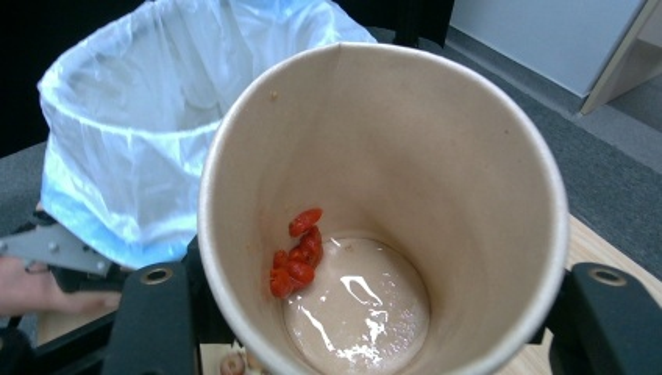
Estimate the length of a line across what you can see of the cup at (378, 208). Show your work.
Real span ≈ 7.5 cm
Edges: (198, 210), (565, 207)
Apparent span = √((565 - 198)² + (210 - 207)²) = 367 px
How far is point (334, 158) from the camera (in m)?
0.137
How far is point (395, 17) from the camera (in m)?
1.637
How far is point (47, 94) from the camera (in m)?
0.224
